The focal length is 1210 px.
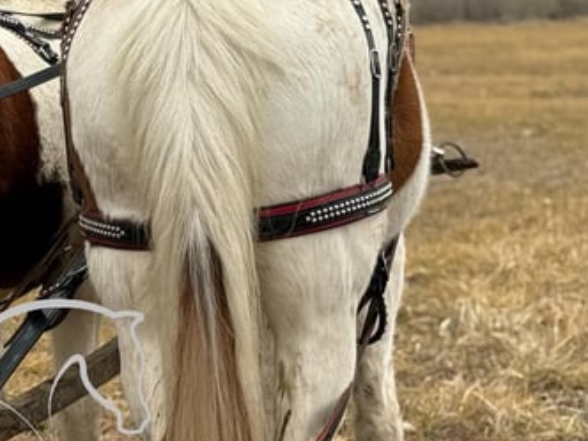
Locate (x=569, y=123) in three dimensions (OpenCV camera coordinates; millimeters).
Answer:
(3836, -1374, 17669)

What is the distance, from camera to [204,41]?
2.28m

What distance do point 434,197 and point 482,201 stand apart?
0.55 metres

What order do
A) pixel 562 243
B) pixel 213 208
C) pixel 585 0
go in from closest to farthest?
pixel 213 208
pixel 562 243
pixel 585 0

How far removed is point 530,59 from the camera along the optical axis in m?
32.1

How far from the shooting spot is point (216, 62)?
228 cm

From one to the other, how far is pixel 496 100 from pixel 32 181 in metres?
19.2

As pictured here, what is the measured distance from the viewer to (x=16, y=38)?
3.25 m

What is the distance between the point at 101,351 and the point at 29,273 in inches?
18.1

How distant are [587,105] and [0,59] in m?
18.0

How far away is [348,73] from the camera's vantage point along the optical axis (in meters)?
2.41

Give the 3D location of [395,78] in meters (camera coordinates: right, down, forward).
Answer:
(0.22, -0.31, 2.73)

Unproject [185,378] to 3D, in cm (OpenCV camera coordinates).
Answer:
(-21, 31, 234)

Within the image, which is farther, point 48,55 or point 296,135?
point 48,55

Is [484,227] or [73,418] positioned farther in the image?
[484,227]

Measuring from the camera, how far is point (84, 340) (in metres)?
3.55

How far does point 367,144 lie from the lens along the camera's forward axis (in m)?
2.50

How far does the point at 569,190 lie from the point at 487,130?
19.8 feet

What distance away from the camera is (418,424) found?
4.99 metres

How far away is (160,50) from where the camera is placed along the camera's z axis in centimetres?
229

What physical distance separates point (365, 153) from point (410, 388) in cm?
319

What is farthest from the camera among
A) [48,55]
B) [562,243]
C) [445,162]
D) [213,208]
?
[562,243]

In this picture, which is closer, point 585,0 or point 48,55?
point 48,55
